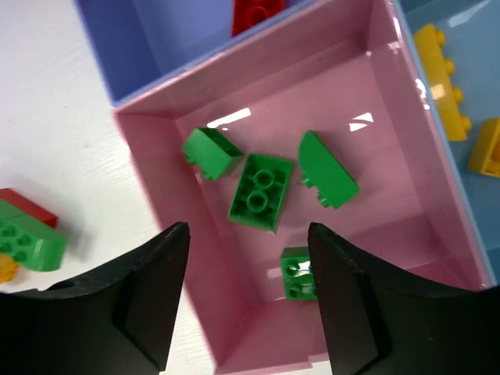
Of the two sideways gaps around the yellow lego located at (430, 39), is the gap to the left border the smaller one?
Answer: no
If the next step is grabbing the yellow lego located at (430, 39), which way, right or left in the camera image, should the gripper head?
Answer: right
